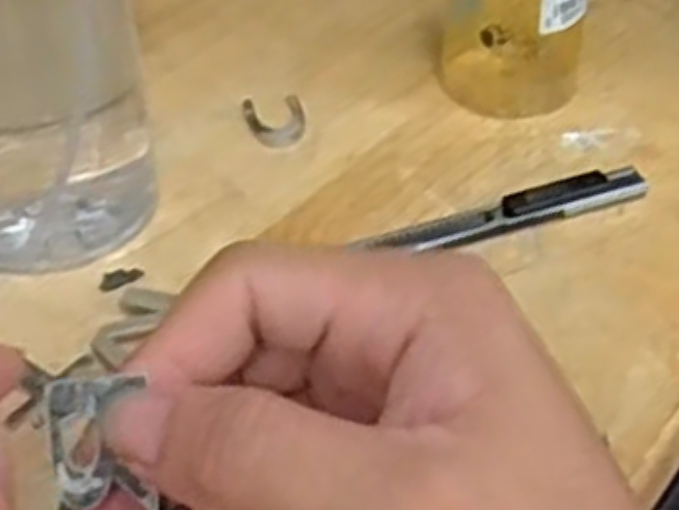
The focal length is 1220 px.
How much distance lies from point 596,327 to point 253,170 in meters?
0.13

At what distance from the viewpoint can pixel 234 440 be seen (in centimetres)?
22.0

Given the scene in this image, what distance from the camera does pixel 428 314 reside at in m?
0.24

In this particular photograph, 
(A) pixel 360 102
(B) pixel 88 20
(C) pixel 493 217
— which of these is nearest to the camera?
(B) pixel 88 20

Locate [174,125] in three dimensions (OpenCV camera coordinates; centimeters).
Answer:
(-5.8, -4.5, 42.9)

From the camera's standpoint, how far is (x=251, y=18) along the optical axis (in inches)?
19.13

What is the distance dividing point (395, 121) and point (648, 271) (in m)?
0.11

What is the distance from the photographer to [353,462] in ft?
0.70

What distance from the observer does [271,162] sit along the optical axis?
412 mm

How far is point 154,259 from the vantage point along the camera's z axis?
0.38 meters

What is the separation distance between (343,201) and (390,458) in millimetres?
191

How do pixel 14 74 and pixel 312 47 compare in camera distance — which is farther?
pixel 312 47

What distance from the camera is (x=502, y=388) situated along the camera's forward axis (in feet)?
0.74

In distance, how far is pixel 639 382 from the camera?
0.33m

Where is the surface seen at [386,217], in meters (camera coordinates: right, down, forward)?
(0.015, -0.012, 0.389)

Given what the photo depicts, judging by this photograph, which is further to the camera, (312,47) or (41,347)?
(312,47)

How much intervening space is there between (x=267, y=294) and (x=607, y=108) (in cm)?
22.8

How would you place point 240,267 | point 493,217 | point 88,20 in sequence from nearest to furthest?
point 240,267 → point 88,20 → point 493,217

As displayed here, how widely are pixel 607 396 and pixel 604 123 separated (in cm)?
13.0

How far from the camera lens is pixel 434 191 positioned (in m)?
0.40

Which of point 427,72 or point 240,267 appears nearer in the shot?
point 240,267

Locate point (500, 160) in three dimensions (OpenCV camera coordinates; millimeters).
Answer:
(55, -32, 410)

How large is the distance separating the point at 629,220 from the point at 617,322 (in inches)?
1.79
